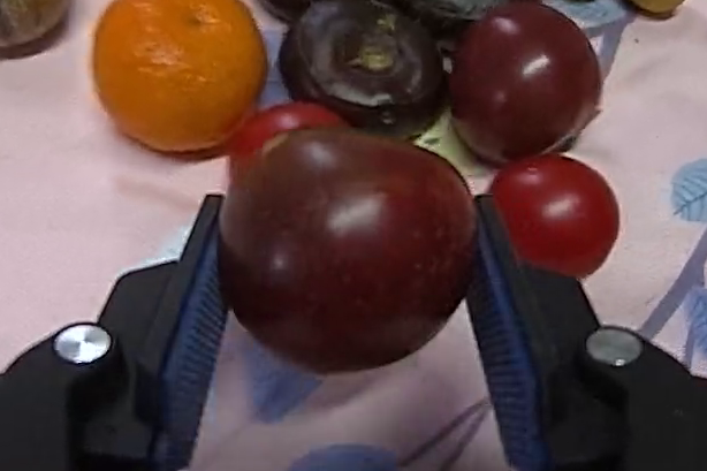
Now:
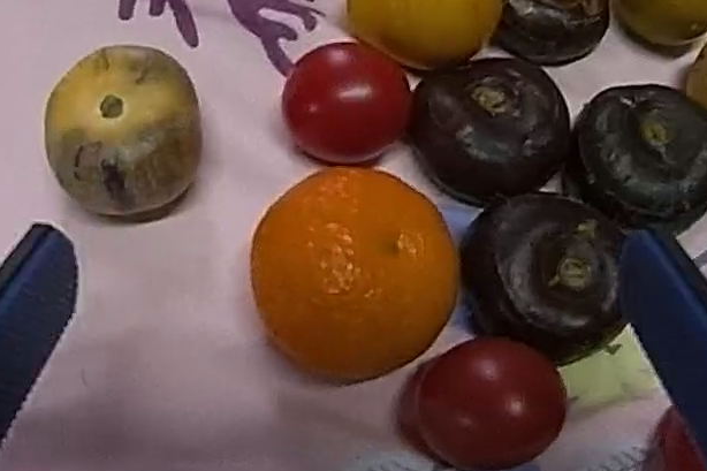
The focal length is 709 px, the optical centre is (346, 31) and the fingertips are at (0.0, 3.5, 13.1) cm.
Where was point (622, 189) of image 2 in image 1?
out of view
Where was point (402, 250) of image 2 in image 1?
[201, 21]
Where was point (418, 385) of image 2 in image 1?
[231, 148]
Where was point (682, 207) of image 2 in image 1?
[492, 11]
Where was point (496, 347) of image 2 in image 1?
[298, 108]
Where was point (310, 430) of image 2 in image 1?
[146, 205]
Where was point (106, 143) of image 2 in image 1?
out of view
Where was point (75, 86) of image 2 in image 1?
out of view
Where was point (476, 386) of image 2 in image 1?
[273, 133]
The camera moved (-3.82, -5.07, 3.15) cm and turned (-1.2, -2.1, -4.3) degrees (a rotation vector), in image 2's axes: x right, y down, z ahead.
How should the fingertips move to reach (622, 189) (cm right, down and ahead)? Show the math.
In image 1: out of view, so can't triangulate
Depth by eye ≈ 16.2 cm
Right of the camera ≈ 6.8 cm
Down from the camera ≈ 3.9 cm
Offset = (right, down, depth) - fingertips = (6.8, 3.9, 16.2) - (0.0, 3.5, 13.1) = (6.8, 0.4, 3.1) cm
If I closed now, would that point be between the fingertips? no
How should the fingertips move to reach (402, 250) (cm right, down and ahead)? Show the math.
In image 1: (201, 21)
Lens distortion: small
Corrected for the turn = (201, 21) rotated by (1.2, 2.1, 4.3) degrees = (229, -4)
Shift in y = -4 - 250 = -254 px
Pixels from centre = -4 - 31 = -35 px
Depth = (focal length * move down - pixels from centre * move ahead) / shift = (709 * (-5.07) - (-35) * 3.15) / (-254) = (-3594.63 - (-110.25)) / (-254) = -3484.38 / (-254) = 13.7 cm
Right of the camera ≈ 1.1 cm
Down from the camera ≈ 4.4 cm
Offset = (right, down, depth) - fingertips = (1.1, 4.4, 13.7) - (0.0, 3.5, 13.1) = (1.1, 0.9, 0.6) cm
If I closed now, would that point be between the fingertips? maybe
